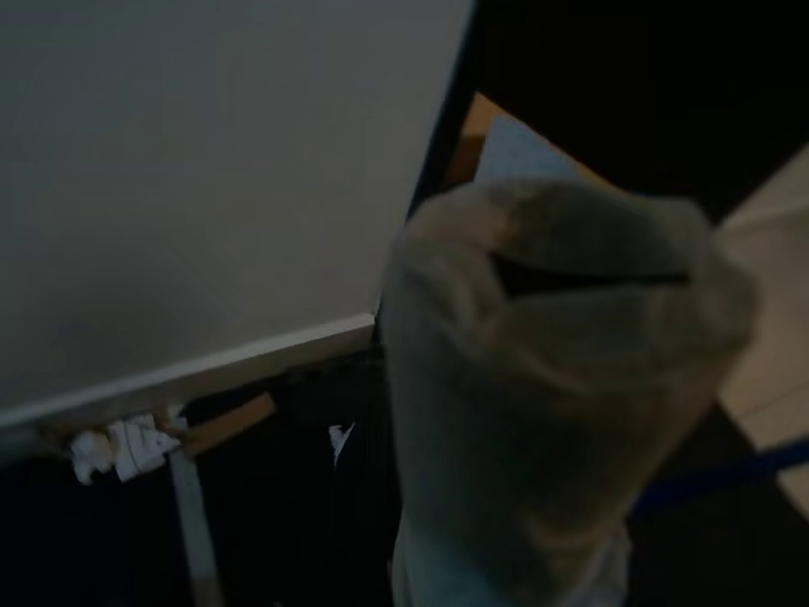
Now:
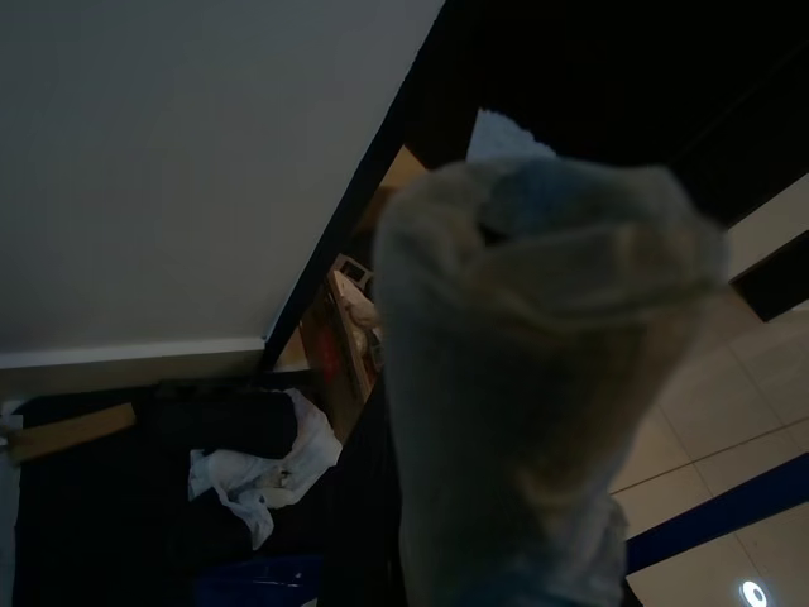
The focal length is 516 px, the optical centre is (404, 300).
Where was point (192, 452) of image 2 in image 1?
[331, 428]
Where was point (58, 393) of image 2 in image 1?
[208, 394]
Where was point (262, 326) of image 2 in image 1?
[369, 303]
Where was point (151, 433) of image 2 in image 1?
[291, 416]
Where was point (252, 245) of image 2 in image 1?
[349, 233]
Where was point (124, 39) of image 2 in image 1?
[207, 77]
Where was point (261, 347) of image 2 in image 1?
[371, 322]
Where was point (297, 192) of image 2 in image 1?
[383, 175]
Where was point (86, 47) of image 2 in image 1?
[177, 94]
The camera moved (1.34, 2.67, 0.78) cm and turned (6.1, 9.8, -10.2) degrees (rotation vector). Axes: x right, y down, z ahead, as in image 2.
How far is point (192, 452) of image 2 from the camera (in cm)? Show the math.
In image 1: (331, 428)
Lens distortion: small
Without the rotation = (331, 428) rotated by (-6.1, -9.8, 10.2) degrees = (205, 471)
Parallax in y = 471 - 452 = 19 px
Pixels from centre = 471 - 300 = 171 px
Depth = (focal length * move down - pixels from centre * move ahead) / parallax = (516 * 2.67 - 171 * 0.78) / 19 = (1377.72 - 133.38) / 19 = 1244.34 / 19 = 65.5 cm
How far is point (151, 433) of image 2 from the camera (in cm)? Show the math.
In image 1: (291, 416)
Lens distortion: small
Without the rotation = (291, 416) rotated by (-6.1, -9.8, 10.2) degrees = (163, 452)
Parallax in y = 452 - 433 = 19 px
Pixels from centre = 452 - 300 = 152 px
Depth = (focal length * move down - pixels from centre * move ahead) / parallax = (516 * 2.67 - 152 * 0.78) / 19 = (1377.72 - 118.56) / 19 = 1259.16 / 19 = 66.3 cm
